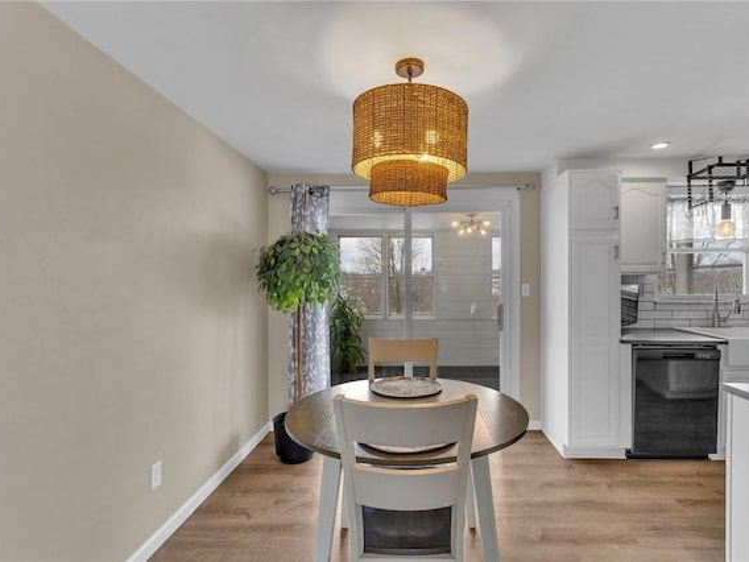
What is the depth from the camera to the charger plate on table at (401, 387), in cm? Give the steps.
Edge pixels: (369, 387), (442, 387)
Physical size across the line of sight ~ 36.0 cm
Size in pixels = 442 - 369 = 73 px
Focal length ~ 420 px
Depth = focal length * physical size / size in pixels = 420 * 36.0 / 73 = 207.1 cm
